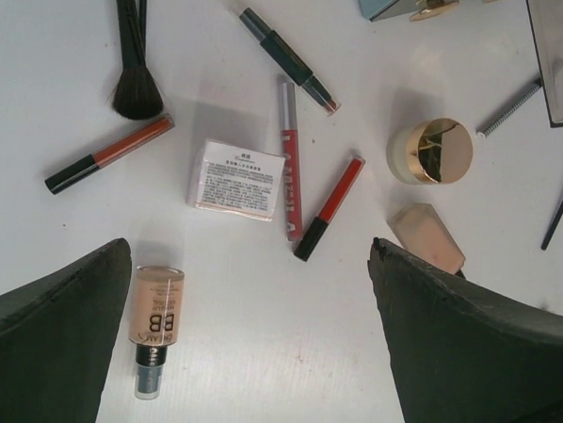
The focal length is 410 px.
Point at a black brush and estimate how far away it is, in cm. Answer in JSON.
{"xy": [136, 97], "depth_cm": 29.9}
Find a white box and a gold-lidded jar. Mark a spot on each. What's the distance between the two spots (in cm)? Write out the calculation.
White box: pixel (235, 180), depth ≈ 28.1 cm
Gold-lidded jar: pixel (429, 154), depth ≈ 33.4 cm
Offset across the image ≈ 16.0 cm
Depth offset = 33.4 - 28.1 = 5.3 cm
Straight-line distance = √(offset across the image² + depth offset²) = √(16.0² + 5.3²) = 16.9 cm
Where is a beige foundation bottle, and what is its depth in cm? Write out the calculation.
Position in the image: (158, 281)
Edges: (130, 330), (177, 336)
Size in pixels = √((177 - 130)² + (336 - 330)²) = 47 px
Physical size ≈ 3.5 cm
Distance = focal length × physical size / size in pixels = 410 × 3.5 / 47 = 30.5 cm
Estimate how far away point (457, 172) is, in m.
0.339
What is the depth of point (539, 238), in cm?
42.1
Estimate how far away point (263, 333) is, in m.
0.347
